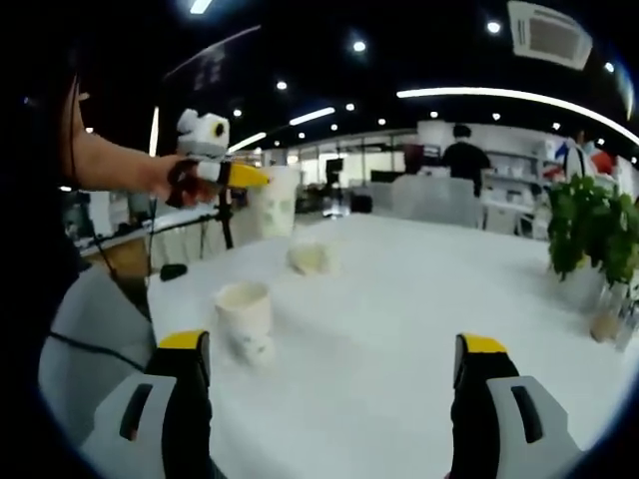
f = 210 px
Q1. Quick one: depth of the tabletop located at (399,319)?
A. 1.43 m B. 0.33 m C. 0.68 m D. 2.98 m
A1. B

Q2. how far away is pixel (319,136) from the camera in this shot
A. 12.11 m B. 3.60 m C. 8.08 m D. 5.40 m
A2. D

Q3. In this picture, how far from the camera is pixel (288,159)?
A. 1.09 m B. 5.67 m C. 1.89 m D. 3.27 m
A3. B

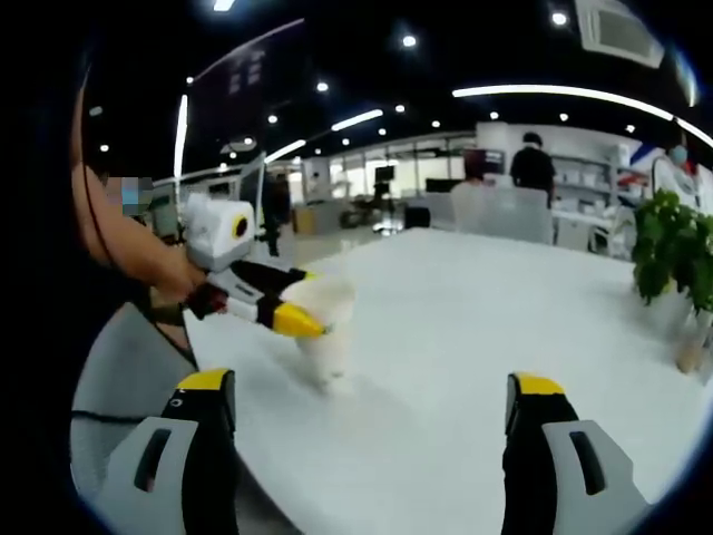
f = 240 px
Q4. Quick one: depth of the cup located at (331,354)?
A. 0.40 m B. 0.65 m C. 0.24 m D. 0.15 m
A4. C

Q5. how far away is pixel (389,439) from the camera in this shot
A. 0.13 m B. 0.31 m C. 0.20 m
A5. C

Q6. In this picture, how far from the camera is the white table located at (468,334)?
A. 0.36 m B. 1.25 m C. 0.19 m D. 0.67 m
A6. A

